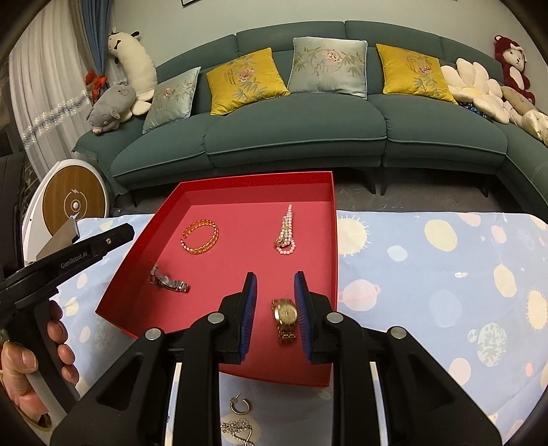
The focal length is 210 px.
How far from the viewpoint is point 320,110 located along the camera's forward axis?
2.310 ft

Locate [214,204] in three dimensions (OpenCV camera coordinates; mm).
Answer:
(-97, -30, 336)

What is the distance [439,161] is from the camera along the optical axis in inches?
24.42

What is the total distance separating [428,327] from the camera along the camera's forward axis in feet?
0.455

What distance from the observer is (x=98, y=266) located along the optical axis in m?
0.279

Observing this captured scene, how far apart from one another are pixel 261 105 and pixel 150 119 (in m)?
0.789

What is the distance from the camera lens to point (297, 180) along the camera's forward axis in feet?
0.918

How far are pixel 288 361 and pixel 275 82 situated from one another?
3.753 ft

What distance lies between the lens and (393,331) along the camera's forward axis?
0.205 ft

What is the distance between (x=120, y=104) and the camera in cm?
89.2

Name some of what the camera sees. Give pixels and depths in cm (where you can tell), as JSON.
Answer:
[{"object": "gold hoop earring", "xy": [239, 406]}, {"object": "orange beaded bracelet", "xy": [200, 237]}, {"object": "shallow red tray", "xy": [331, 220]}, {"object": "long teal sofa", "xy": [294, 138], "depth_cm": 69.6}, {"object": "silver watch", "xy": [167, 281], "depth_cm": 21.8}, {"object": "pale blue cloth", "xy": [428, 274], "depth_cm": 17.7}]

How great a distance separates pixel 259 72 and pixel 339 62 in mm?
423

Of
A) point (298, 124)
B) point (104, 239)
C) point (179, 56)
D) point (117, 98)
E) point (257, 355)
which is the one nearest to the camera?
point (104, 239)

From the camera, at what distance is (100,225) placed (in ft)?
1.222

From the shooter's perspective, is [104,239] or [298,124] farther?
[298,124]

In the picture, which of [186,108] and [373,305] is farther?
[186,108]

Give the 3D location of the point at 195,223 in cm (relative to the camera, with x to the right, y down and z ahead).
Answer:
(-11.8, 0.2, 30.0)

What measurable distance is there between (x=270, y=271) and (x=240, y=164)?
2.203 feet
